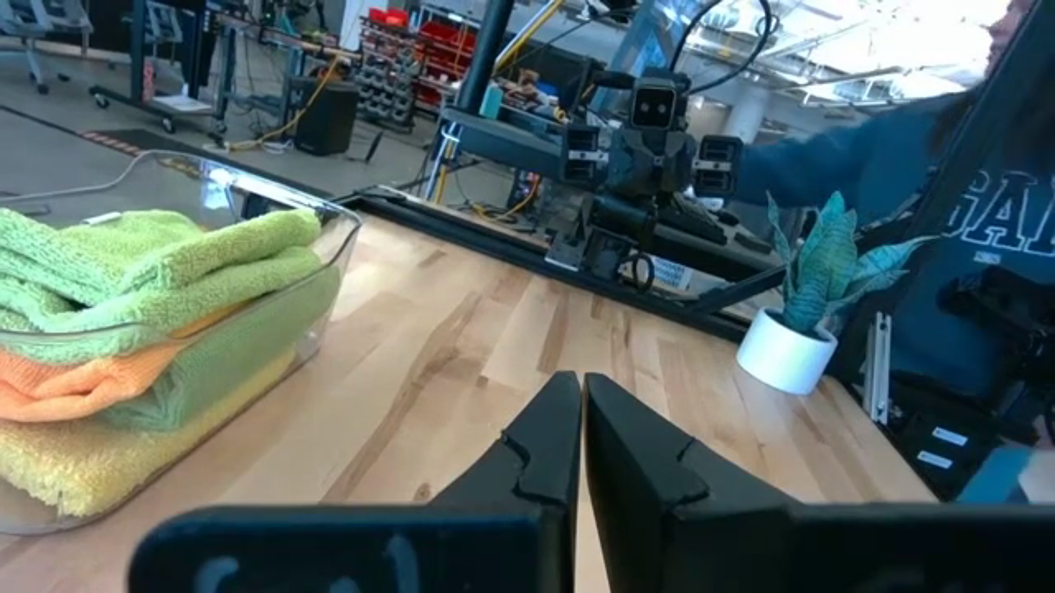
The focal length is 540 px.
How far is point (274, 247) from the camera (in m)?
0.297
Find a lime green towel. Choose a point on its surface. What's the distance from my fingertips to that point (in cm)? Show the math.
Where the fingertips would meet: at (581, 394), depth ≈ 11.0 cm
Lime green towel: at (243, 343), depth ≈ 28.3 cm
Forward = object depth - fingertip depth = 28.3 - 11.0 = 17.3 cm
Right of the fingertips ≈ -16.4 cm
Down from the fingertips ≈ 0.3 cm
Distance = √(forward² + right² + down²) = √(17.3² + (-16.4)² + 0.3²) = 23.8 cm
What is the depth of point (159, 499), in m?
0.219
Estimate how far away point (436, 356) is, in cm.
36.5
